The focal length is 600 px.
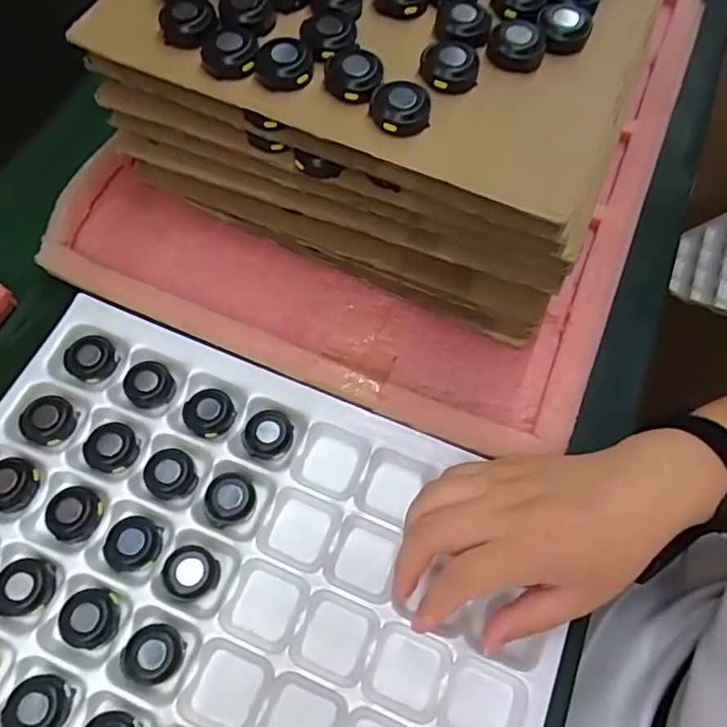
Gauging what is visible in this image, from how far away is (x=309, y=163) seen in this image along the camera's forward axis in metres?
0.333

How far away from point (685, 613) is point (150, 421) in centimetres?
36.0

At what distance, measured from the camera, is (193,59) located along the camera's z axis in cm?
32.4

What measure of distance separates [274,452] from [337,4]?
0.858 feet

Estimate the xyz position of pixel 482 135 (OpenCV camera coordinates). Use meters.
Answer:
(0.078, -0.150, 0.395)

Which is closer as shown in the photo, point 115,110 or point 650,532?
point 650,532

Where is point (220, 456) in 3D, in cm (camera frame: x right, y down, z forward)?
(-8.6, 5.6, 36.4)

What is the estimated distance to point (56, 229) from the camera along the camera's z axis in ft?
1.362

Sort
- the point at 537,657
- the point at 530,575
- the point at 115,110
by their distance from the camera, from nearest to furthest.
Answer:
the point at 530,575 → the point at 537,657 → the point at 115,110

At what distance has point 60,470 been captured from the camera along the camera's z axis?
0.354 m

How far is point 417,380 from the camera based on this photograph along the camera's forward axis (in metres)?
0.391

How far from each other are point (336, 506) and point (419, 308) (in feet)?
0.474

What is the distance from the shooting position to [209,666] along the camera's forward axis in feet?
1.051

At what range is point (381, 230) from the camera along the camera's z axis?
0.358 meters

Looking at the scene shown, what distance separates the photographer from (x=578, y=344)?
1.282ft

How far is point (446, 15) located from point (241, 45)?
11.7 centimetres

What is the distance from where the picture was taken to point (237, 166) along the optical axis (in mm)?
363

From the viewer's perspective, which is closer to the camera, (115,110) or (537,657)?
(537,657)

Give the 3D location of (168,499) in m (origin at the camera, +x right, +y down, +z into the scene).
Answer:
(-0.115, 0.080, 0.355)

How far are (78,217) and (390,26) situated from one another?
0.250 m

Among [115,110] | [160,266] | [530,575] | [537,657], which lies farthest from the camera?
[160,266]

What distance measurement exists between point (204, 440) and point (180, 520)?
0.050 m

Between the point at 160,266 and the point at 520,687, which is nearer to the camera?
the point at 520,687
